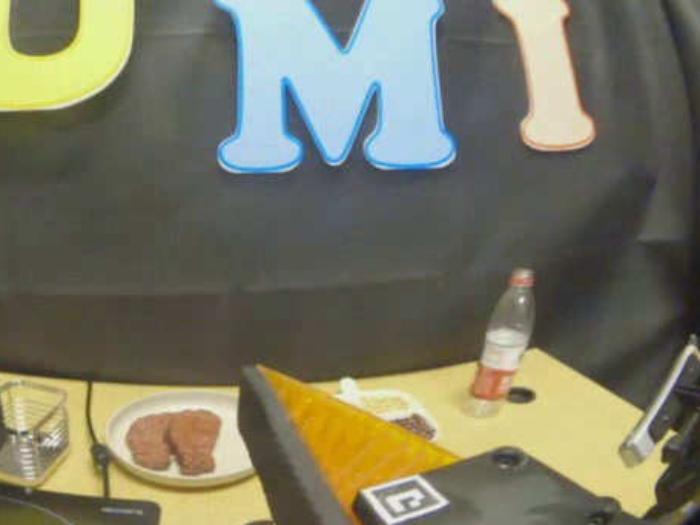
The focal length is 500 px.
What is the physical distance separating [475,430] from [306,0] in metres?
0.749

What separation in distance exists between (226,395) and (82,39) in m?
0.610

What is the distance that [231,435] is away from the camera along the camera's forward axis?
0.603 metres

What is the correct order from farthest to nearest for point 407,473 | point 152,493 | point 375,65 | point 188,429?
point 375,65
point 188,429
point 152,493
point 407,473

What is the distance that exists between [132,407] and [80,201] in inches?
13.30

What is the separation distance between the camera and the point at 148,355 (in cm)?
69.4

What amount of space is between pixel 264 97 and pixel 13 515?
2.174 ft

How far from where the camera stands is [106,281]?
2.110 feet

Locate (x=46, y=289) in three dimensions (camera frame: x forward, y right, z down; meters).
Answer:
(0.614, -0.429, 0.058)

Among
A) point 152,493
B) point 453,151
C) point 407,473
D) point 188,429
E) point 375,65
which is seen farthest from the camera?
point 453,151

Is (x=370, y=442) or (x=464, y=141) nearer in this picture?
(x=370, y=442)

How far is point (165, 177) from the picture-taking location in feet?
2.093

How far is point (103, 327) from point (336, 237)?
37.9 cm

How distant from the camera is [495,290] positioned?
87.1 centimetres

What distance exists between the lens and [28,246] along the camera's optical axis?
58.7 cm

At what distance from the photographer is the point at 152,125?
2.011ft

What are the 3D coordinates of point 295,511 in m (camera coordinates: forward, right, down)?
(0.101, -0.004, 0.064)

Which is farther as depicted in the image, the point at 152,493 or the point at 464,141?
the point at 464,141

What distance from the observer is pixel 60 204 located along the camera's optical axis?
590 millimetres

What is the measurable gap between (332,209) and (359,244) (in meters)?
0.076

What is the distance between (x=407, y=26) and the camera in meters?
0.730

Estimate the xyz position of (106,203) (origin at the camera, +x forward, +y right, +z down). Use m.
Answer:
(0.615, -0.336, -0.090)

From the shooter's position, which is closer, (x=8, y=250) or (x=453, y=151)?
(x=8, y=250)
